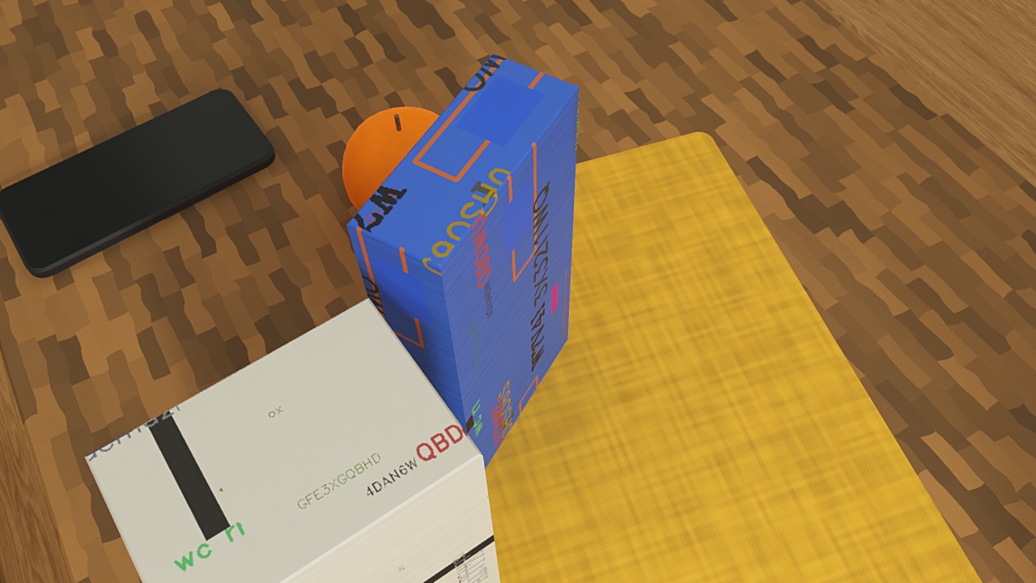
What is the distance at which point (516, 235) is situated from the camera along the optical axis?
1.086ft

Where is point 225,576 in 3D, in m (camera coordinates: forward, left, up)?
(0.239, 0.077, -0.075)

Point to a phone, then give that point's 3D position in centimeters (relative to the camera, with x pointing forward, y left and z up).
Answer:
(132, 181), at (52.8, 22.4, 6.4)

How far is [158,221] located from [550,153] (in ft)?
0.953

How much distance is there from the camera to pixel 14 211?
0.518 metres

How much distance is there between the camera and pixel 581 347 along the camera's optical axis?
1.541 feet

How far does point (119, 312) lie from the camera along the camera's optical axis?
48.8 cm

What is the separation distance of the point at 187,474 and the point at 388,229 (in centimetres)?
9.4

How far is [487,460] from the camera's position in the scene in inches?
16.94

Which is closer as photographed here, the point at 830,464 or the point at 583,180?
the point at 830,464

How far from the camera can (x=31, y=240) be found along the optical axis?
1.660 ft

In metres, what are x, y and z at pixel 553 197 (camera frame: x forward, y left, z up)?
(0.350, -0.014, 0.036)

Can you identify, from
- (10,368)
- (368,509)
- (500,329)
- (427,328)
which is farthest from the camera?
(10,368)

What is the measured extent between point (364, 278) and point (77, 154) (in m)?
0.316

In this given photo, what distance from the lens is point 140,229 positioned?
1.691 feet

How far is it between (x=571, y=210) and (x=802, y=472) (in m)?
0.172

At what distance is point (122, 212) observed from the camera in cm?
51.6

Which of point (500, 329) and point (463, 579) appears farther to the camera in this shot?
point (500, 329)
